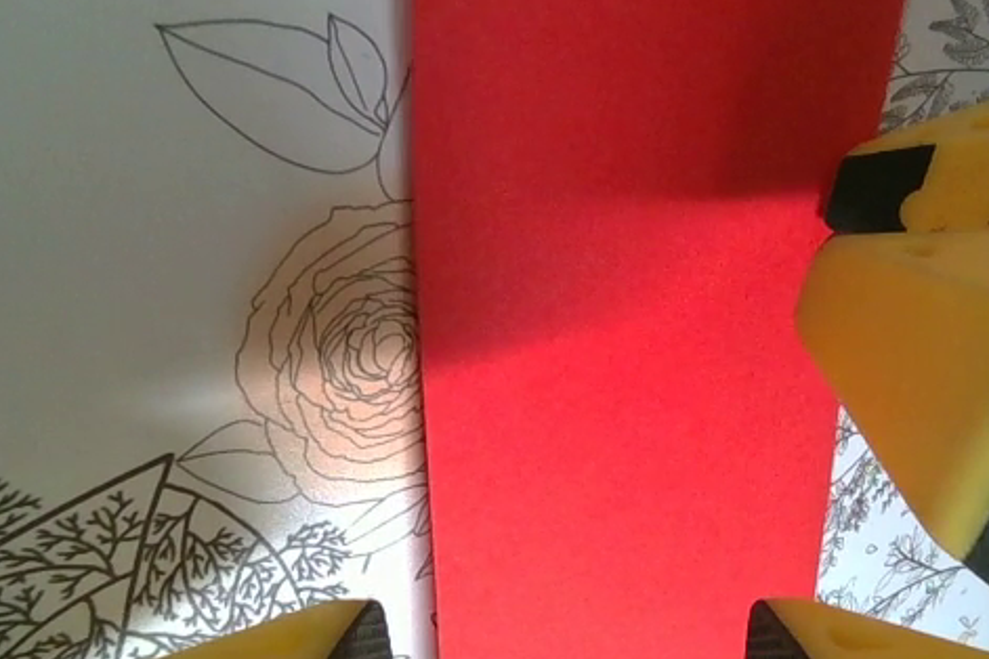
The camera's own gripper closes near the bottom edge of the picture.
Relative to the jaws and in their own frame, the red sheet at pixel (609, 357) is 0.7 centimetres to the right, 1.2 centimetres up and 4.6 centimetres forward.
